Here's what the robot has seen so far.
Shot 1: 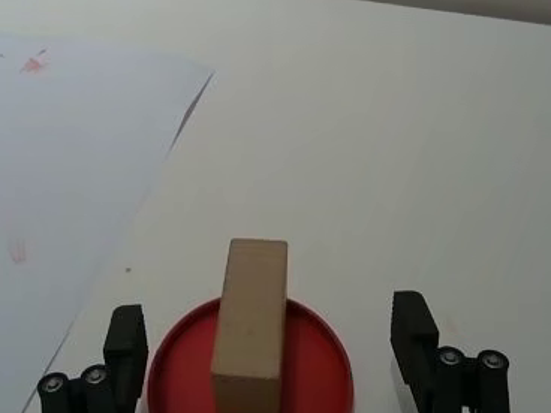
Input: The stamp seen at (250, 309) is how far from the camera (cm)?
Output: 16.6 centimeters
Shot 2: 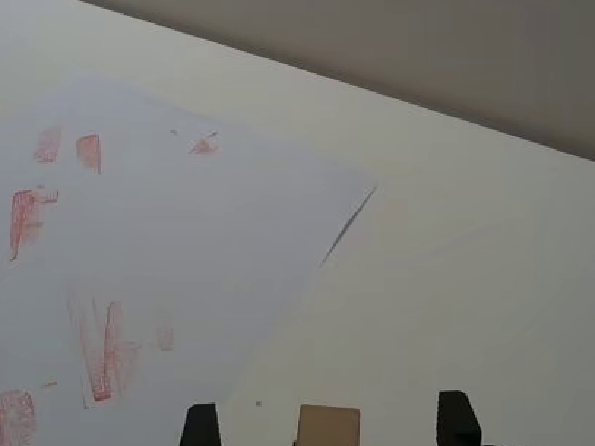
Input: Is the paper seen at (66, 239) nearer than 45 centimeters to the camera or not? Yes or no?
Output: yes
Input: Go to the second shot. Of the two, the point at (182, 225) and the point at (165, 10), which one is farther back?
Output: the point at (165, 10)
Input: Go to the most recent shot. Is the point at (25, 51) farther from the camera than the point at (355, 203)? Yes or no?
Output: yes
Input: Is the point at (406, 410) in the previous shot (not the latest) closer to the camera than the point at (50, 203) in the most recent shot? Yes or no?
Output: yes
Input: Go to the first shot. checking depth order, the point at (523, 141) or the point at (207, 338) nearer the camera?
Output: the point at (207, 338)
